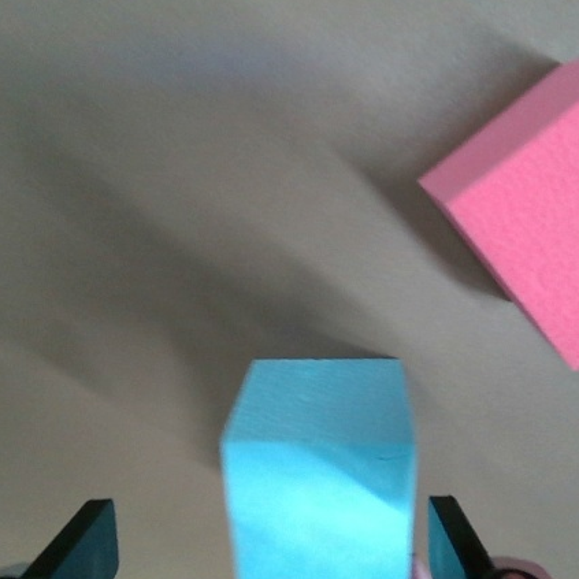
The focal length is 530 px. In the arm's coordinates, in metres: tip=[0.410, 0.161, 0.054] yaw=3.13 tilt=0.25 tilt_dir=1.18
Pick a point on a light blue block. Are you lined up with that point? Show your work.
Light blue block: at (319, 438)
Going straight down, the gripper lands at: (274, 498)
Gap right in the image ≈ 0.014 m
Gap up in the image ≈ 0.020 m
Image right, in the arm's axes = (cos(yaw), sin(yaw)) = (cos(3.13), sin(3.13)) = (-1.000, 0.012)
Image up, in the arm's axes = (-sin(yaw), cos(yaw)) = (-0.012, -1.000)
Move = gap right * image right + gap up * image up = 0.014 * (-1.000, 0.012) + 0.020 * (-0.012, -1.000) = (-0.014, -0.020) m
Goal = tip + move = (0.410, 0.161) + (-0.014, -0.020) = (0.396, 0.141) m
Distance to move = sqrt((-0.014)^2 + (-0.020)^2) = 0.024 m
Lined up (within 0.02 m)? 0.024 >= 0.02, so no
